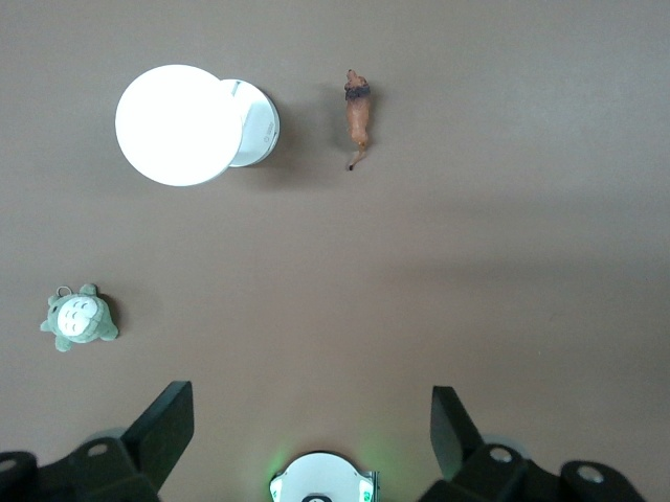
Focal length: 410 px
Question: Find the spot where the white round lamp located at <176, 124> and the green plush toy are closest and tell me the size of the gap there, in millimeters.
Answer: 297

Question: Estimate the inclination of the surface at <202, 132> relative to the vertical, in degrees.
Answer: 72

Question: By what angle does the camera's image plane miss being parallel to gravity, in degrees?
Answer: 76

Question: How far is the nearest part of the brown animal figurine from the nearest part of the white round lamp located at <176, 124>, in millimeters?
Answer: 96

